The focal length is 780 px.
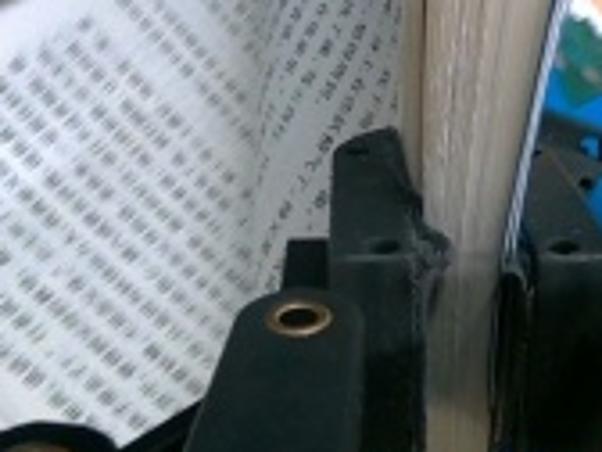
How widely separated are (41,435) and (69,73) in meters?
0.157

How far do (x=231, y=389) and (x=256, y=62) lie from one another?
0.180 m

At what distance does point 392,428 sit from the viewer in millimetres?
87

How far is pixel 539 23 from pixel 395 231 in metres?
0.028

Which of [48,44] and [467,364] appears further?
[48,44]

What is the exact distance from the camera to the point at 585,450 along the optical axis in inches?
3.33

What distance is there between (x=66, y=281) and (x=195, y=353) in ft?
0.119

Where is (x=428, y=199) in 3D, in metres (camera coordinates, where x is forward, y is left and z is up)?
(0.093, -0.015, 0.003)

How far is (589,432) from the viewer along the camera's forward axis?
84mm

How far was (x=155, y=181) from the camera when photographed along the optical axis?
0.693 feet

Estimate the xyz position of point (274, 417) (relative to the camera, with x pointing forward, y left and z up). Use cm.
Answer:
(6.4, 0.2, -1.6)

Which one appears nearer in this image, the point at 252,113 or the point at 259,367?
the point at 259,367

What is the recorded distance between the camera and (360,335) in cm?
7.4

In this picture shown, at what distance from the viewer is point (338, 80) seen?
17.9 centimetres

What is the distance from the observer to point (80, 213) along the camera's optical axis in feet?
0.654

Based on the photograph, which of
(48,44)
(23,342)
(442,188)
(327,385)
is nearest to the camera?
(327,385)

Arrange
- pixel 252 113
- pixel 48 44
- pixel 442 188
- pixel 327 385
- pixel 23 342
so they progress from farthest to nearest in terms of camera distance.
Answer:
pixel 252 113 > pixel 48 44 > pixel 23 342 > pixel 442 188 > pixel 327 385

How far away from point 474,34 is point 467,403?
4.5cm

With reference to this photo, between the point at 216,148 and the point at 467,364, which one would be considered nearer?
the point at 467,364

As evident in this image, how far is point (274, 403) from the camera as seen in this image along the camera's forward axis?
6.6 centimetres

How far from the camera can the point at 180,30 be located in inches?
8.97

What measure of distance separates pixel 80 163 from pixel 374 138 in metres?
0.106

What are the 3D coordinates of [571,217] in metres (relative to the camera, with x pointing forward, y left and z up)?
(0.089, -0.032, 0.001)
